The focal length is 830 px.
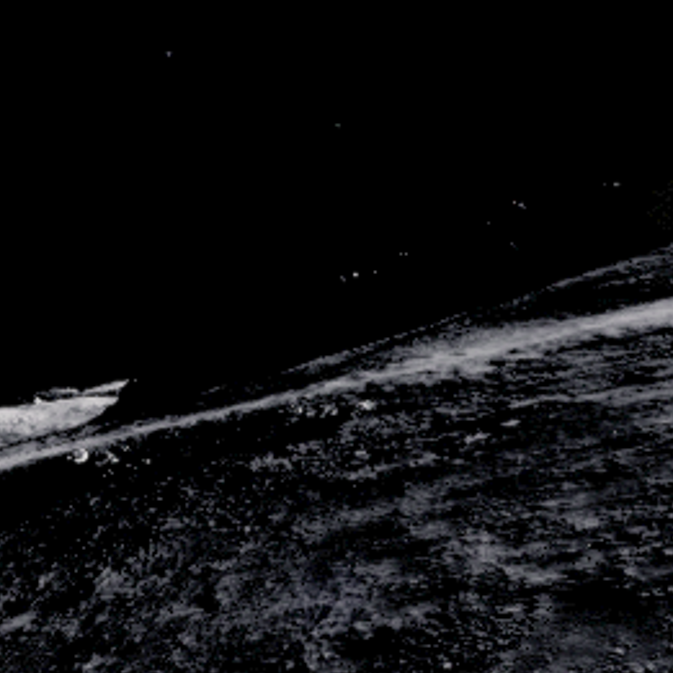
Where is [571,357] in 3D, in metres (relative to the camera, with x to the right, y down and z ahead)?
(7.44, 0.69, 25.01)

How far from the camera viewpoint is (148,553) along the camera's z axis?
18868 mm

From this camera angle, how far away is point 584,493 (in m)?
9.93

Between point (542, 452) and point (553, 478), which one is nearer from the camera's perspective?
point (553, 478)

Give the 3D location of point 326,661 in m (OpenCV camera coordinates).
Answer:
(-0.04, 3.16, 8.06)

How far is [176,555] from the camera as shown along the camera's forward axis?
1763 centimetres

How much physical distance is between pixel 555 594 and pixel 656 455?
13.3ft

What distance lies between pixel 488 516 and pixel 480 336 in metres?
32.1

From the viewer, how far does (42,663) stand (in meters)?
13.4

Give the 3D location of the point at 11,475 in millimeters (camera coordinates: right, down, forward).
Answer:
(-12061, 5592, 35746)

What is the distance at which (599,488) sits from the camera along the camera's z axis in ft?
32.3

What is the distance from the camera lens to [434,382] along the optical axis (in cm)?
2786

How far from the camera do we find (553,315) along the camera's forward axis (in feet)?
138

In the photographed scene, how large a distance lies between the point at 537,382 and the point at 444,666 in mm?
16217

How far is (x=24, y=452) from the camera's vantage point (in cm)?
4935

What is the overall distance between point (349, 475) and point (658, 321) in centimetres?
1414

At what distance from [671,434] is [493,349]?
72.6ft

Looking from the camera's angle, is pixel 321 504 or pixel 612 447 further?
pixel 321 504

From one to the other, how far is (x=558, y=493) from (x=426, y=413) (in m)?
12.7

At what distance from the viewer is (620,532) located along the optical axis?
311 inches

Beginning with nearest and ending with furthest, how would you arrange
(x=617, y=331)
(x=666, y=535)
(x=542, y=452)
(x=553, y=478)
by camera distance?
(x=666, y=535) → (x=553, y=478) → (x=542, y=452) → (x=617, y=331)

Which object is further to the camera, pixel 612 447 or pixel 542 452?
pixel 542 452

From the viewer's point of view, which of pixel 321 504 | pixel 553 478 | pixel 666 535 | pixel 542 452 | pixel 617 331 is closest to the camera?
pixel 666 535
